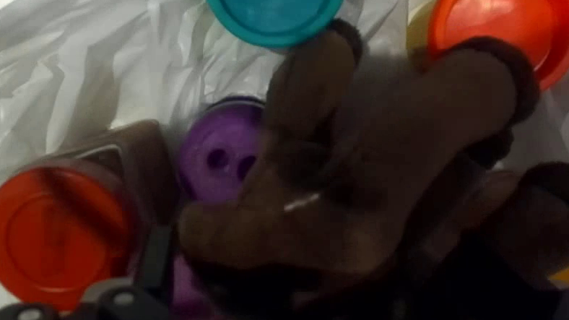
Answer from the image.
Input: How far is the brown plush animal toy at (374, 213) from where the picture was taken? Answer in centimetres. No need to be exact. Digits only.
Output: 14
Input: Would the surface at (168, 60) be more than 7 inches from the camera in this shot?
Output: yes
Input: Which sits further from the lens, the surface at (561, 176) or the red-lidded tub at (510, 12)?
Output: red-lidded tub at (510, 12)
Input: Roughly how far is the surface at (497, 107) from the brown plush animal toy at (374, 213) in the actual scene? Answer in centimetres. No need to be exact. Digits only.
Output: 5
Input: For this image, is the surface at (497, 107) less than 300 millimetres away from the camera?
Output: yes
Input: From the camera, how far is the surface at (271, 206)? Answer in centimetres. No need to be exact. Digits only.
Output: 14
